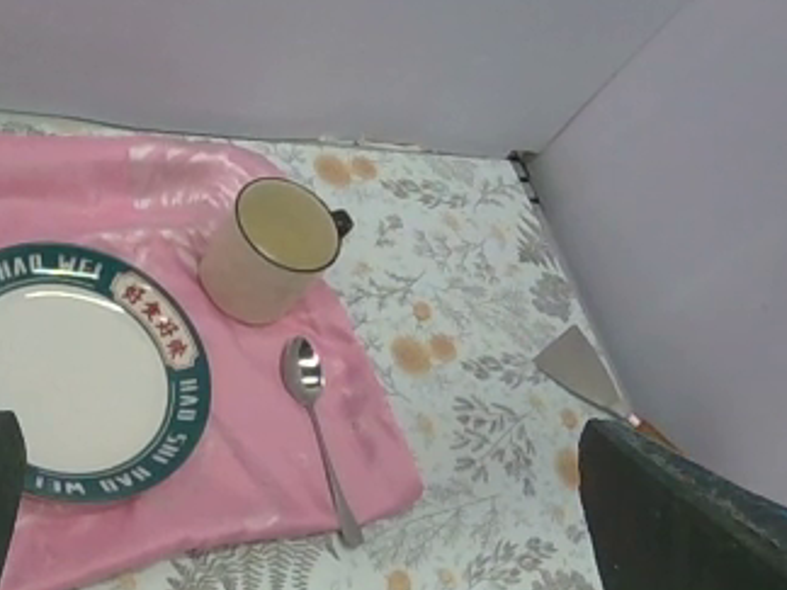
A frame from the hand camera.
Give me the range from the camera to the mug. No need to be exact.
28 inches.

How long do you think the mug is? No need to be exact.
I'd put the mug at 5 inches.

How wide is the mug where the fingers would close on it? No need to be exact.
3 inches

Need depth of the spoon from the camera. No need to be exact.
Estimated at 30 inches.

